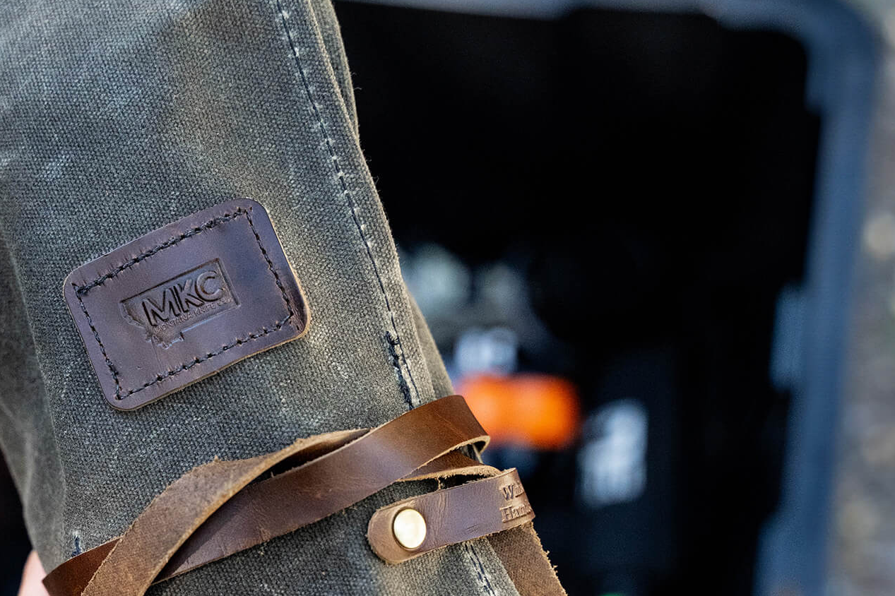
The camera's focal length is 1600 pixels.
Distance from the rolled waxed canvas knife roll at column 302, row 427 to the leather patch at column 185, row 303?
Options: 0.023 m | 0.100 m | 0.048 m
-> 0.048 m
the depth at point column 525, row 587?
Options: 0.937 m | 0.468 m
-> 0.468 m
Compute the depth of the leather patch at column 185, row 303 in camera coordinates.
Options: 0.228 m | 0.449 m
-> 0.449 m
